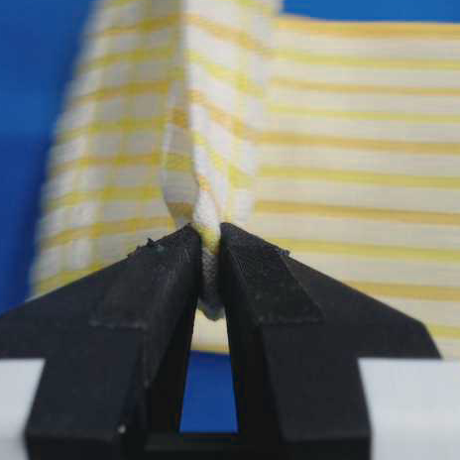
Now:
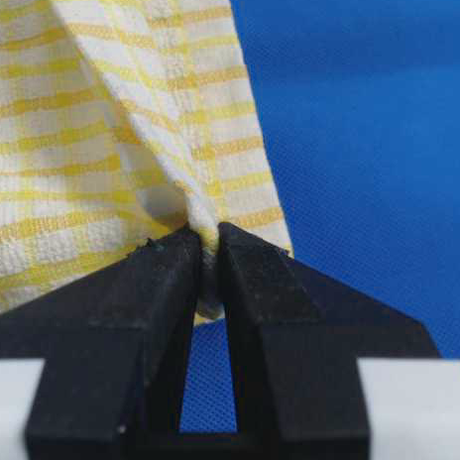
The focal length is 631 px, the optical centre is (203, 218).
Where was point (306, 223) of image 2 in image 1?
out of view
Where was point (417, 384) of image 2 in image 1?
on the gripper
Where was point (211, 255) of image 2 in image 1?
moved
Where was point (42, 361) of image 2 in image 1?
on the gripper
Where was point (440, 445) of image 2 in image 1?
on the gripper
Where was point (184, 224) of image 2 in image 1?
moved
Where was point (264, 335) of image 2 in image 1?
on the gripper
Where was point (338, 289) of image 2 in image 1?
on the gripper
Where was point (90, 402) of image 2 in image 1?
on the gripper
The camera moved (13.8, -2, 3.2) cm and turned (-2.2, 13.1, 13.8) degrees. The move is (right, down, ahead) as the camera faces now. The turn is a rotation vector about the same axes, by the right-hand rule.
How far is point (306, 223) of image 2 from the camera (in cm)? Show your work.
Same point in image 1: out of view, so can't triangulate
Estimated depth ≈ 21.0 cm
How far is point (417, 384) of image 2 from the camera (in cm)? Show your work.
Same point in image 1: it moves with the camera, so can't triangulate
Estimated depth ≈ 8.8 cm
